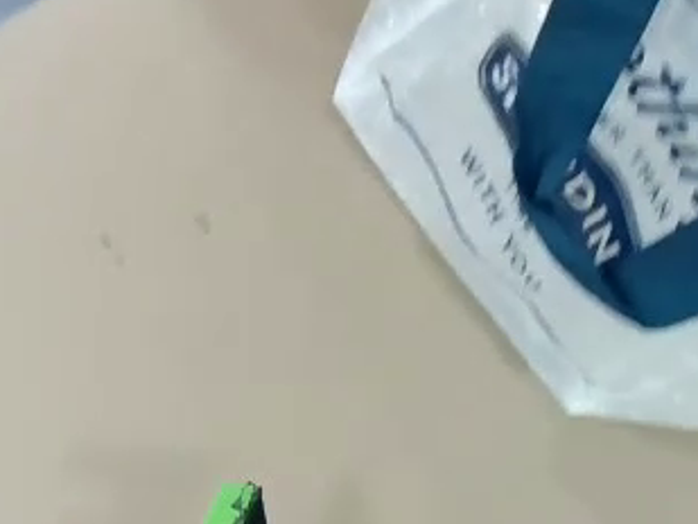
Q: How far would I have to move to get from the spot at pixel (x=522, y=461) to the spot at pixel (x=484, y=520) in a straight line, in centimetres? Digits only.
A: 4
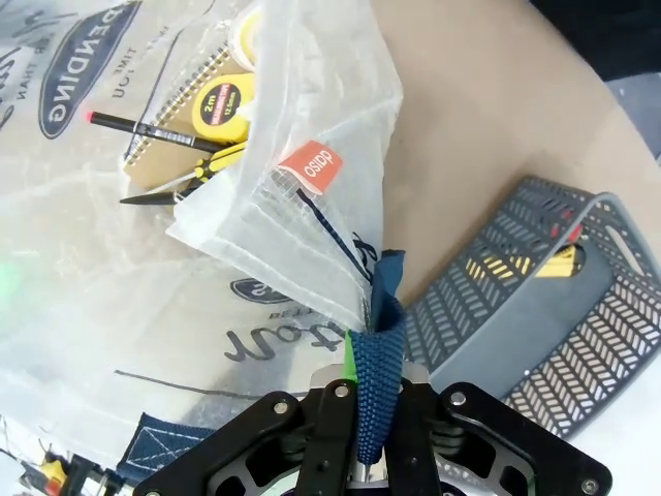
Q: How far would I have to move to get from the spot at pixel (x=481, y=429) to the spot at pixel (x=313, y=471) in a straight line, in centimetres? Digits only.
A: 4
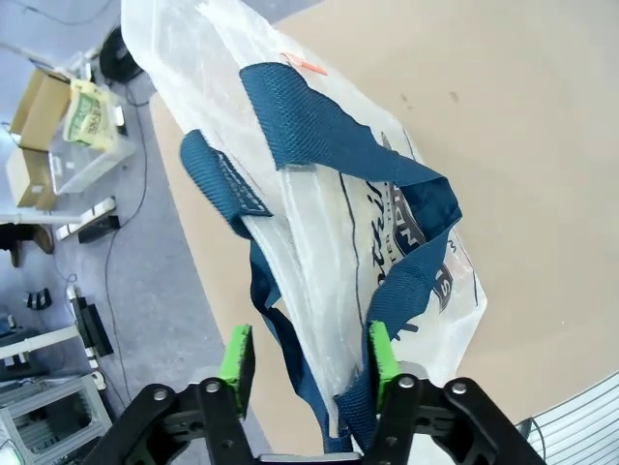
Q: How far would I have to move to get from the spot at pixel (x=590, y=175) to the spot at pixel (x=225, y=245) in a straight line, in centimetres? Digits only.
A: 46
